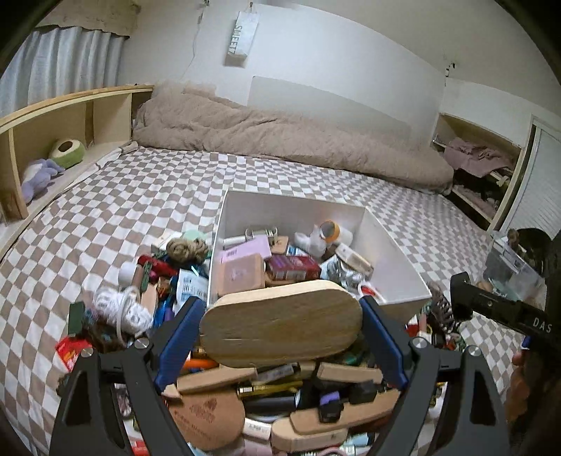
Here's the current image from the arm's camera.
Which object lies further away from the lens, the spot at x=343, y=357 or the spot at x=362, y=108? the spot at x=362, y=108
i need the depth for the spot at x=425, y=118 116.4 cm
Compared with the spot at x=266, y=216, is the spot at x=155, y=307 farther from the camera? (Y/N) N
Distance of the spot at x=318, y=101 from the lens? 109.5 cm
Determine whether the spot at x=392, y=323 is positioned at a distance of less than 3 cm from the camera. (Y/N) N
If you stretched a string from the spot at x=266, y=216 straight to the spot at x=318, y=101, how long would it be? 106.6 cm
